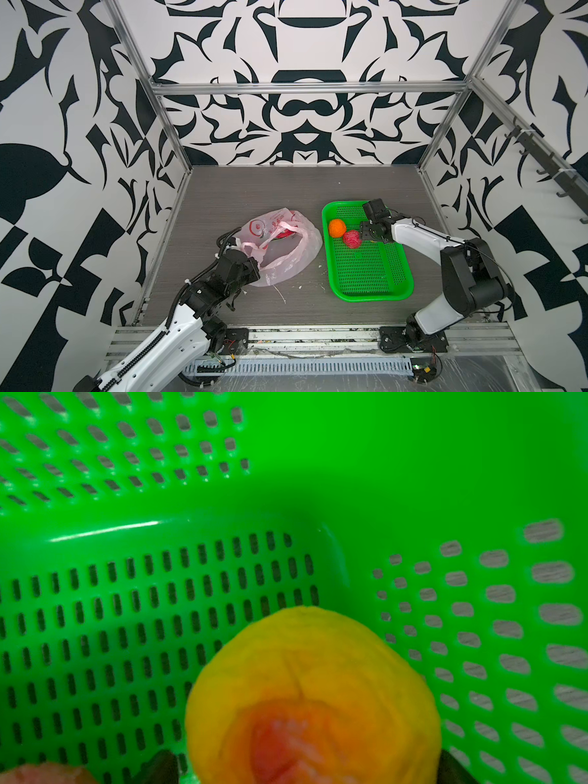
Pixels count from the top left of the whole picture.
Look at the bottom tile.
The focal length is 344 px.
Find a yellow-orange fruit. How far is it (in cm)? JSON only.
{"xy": [314, 728], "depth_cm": 7.2}
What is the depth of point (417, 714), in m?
0.08
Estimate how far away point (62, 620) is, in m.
0.13
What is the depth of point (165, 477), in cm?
11.6
